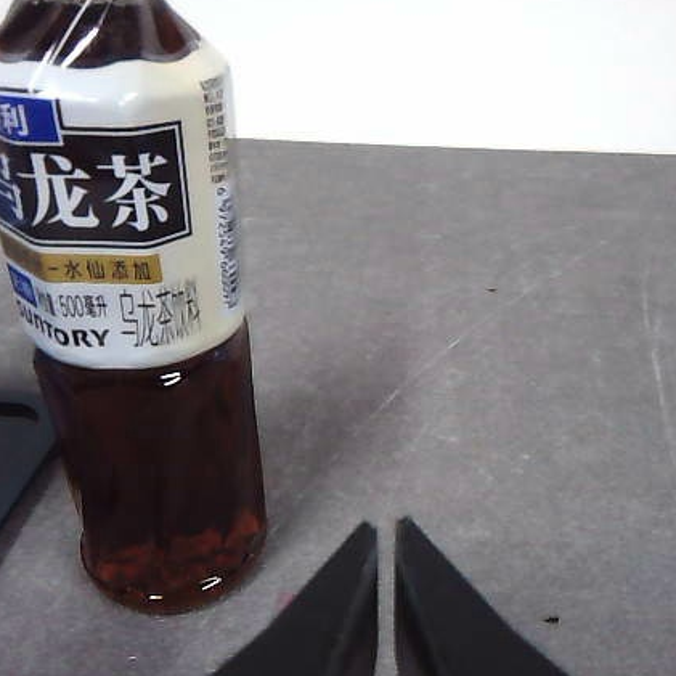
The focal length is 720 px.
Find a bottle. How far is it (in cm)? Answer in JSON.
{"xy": [97, 97], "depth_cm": 15.5}
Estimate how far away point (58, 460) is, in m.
0.308
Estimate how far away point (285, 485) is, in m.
0.303
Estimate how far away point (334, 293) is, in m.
0.443
